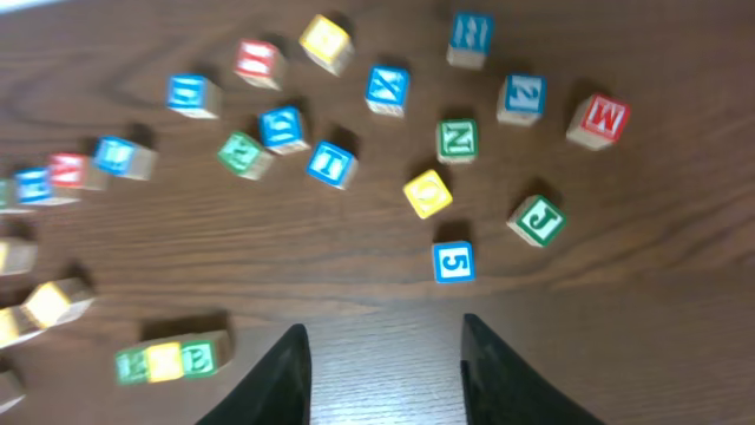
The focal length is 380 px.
1. From the camera's view, to catch the red-lettered cube @ <261, 63> before it topples sideways into the yellow cube @ <426, 190>, put the support on its right or left side?
Right.
2. Imagine wiping the image blank with a sideways stroke beginning at the left border. Does the block @ <602, 117> vanish ahead of the centre point?
No.
3. If a robot told to pick up whichever of the block @ <602, 117> or the red-lettered cube @ <261, 63> is on the right grabbed the wrong one, which did it grab?
The red-lettered cube.
4. If you slide a sheet of paper up over the printed photo from its bottom edge, which of the red-lettered cube @ <261, 63> or the yellow cube @ <426, 190> gets hidden first?
The yellow cube.
